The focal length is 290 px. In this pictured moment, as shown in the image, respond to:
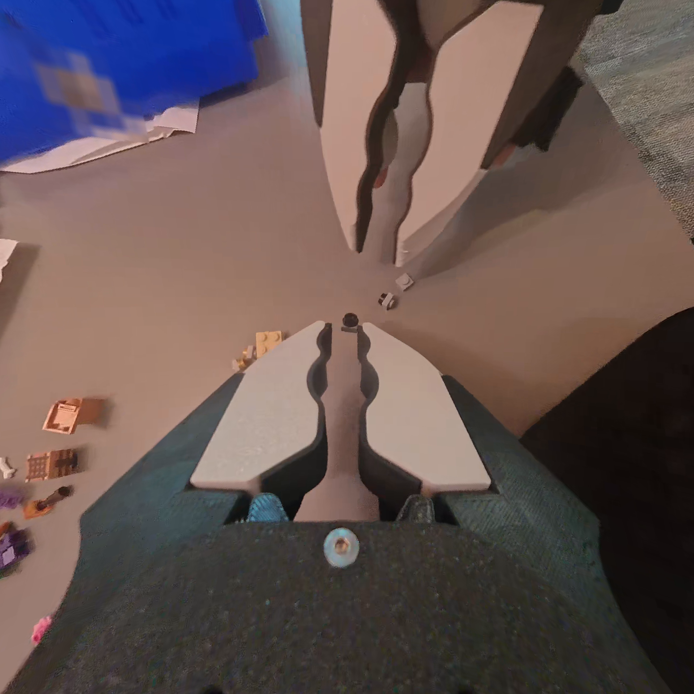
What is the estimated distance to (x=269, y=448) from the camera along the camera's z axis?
0.229 feet

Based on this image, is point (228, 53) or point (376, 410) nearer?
point (376, 410)

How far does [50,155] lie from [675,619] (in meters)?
0.491

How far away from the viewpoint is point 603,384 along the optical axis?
0.144 m

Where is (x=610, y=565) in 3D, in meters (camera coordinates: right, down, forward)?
(0.109, 0.090, 0.121)

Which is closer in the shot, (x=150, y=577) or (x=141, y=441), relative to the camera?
(x=150, y=577)

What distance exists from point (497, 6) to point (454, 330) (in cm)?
12.5

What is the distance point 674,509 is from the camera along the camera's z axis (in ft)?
0.397

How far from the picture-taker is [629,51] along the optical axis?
0.986 metres

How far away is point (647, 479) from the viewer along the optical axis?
4.90 inches

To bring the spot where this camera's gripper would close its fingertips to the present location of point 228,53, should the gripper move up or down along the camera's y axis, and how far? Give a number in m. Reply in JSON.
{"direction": "up", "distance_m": 0.210}

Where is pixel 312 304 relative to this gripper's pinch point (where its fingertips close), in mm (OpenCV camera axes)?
(-21, -18, 42)

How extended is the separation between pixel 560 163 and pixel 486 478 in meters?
0.210

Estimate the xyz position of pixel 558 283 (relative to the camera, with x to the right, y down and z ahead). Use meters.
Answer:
(0.121, -0.036, 0.166)

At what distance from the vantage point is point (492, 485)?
0.207ft

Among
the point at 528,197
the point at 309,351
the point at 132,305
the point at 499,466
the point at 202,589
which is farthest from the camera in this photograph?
the point at 132,305

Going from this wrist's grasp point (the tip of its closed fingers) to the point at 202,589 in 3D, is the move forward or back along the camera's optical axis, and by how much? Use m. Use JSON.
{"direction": "back", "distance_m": 0.100}

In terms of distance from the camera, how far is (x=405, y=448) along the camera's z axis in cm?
7.1

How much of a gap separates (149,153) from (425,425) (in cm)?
30.0

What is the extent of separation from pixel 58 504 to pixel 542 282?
1.058ft

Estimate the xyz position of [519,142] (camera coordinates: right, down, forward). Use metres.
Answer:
(0.069, -0.081, 0.116)

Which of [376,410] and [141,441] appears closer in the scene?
[376,410]

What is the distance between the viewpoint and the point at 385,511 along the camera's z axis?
0.153 m

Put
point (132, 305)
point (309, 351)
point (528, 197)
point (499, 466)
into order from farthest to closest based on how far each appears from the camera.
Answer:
point (132, 305) > point (528, 197) > point (309, 351) > point (499, 466)

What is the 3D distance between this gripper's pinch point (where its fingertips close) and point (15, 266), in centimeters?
27.7

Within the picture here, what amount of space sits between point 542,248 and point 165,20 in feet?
0.934

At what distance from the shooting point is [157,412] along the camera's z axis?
0.608 ft
